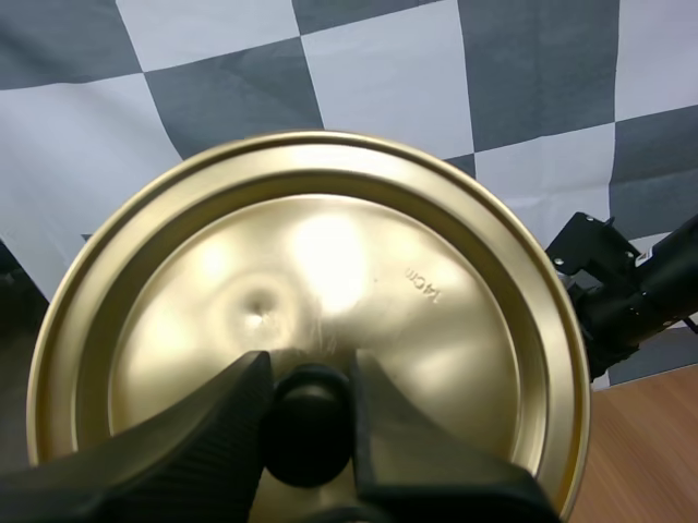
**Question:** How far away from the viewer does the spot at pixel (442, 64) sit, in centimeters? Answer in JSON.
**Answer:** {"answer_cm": 41.1}

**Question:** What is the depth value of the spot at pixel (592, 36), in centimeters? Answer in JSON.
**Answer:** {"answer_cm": 40.5}

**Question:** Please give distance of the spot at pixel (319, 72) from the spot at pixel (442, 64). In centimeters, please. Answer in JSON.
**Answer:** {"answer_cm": 12.0}

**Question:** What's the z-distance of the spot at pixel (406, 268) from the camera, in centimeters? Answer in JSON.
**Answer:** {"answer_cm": 14.8}

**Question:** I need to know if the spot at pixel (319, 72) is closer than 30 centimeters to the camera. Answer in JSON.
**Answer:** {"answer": false}

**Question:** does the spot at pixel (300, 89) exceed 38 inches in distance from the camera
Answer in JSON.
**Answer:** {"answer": false}

